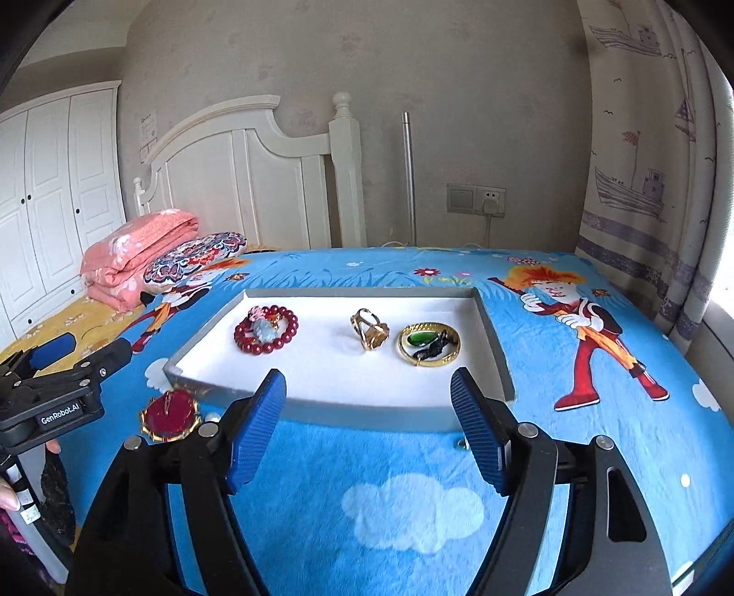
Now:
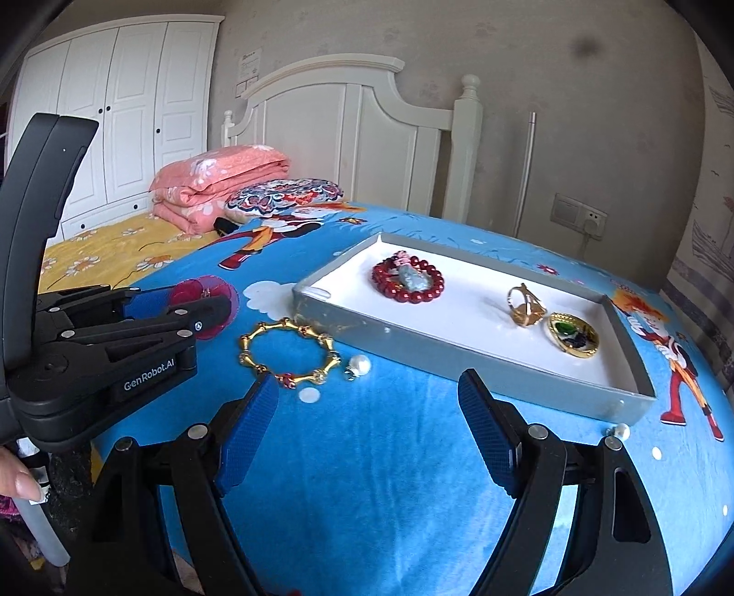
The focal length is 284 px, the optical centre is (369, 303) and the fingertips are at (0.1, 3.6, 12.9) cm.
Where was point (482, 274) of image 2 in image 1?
[336, 305]
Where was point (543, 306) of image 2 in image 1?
[380, 328]
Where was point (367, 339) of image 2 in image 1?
[223, 398]
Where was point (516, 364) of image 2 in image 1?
[336, 403]
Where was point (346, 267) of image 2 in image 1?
[212, 334]
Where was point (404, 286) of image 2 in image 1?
[257, 340]
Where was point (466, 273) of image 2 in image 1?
[321, 308]
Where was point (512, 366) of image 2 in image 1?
[334, 406]
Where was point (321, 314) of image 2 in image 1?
[184, 385]
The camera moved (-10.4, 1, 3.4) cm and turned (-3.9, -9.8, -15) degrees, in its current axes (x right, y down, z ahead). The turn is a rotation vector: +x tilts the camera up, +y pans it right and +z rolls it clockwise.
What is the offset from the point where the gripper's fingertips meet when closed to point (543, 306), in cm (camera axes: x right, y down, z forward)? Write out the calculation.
In image 1: (380, 328)
Lens distortion: too large to triangulate
Depth by eye: about 22.3 cm
Right of the camera: about 15.8 cm
Down from the camera: about 0.3 cm
Offset = (right, down, depth) - fingertips = (15.8, 0.3, 22.3) - (0.1, 3.6, 12.9) = (15.7, -3.3, 9.4) cm
Between the fingers? no
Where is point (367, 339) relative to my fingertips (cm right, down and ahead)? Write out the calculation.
In image 1: (223, 398)
Lens distortion: too large to triangulate
Depth by eye: about 19.2 cm
Right of the camera = (x - centre x) * depth / focal length = (367 - 369) * 19.2 / 284 = -0.1 cm
Down from the camera = (y - centre y) * depth / focal length = (339 - 303) * 19.2 / 284 = 2.4 cm
Offset = (right, down, depth) - fingertips = (-0.1, 2.4, 19.2) - (0.1, 3.6, 12.9) = (-0.2, -1.2, 6.3) cm
Between the fingers? no
